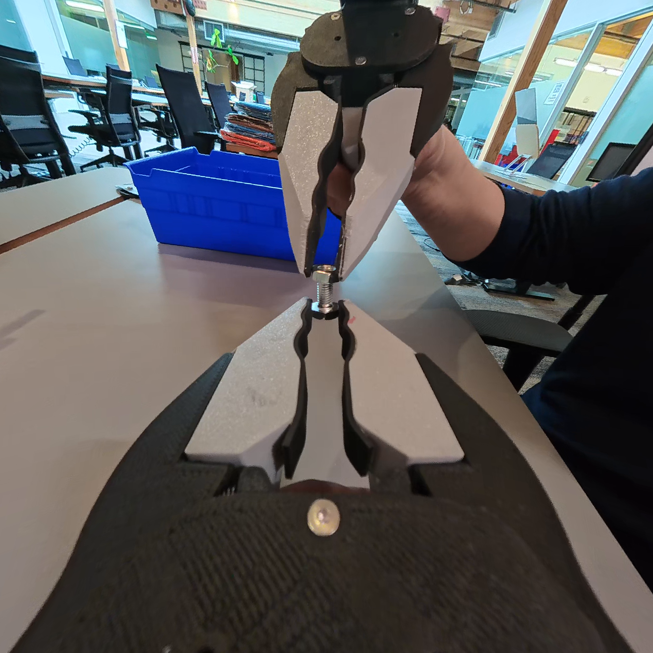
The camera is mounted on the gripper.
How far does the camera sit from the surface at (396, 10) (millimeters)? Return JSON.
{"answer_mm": 147}
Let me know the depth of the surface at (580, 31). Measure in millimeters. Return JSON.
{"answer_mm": 3733}
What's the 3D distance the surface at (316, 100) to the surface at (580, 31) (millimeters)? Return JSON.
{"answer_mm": 6328}
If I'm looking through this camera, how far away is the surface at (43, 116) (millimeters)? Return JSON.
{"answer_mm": 2132}
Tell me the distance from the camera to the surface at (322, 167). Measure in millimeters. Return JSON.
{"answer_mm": 138}
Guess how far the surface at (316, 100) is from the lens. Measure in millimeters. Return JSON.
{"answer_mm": 142}
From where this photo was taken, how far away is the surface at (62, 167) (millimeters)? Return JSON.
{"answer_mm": 2770}
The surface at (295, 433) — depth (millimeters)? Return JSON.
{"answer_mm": 71}
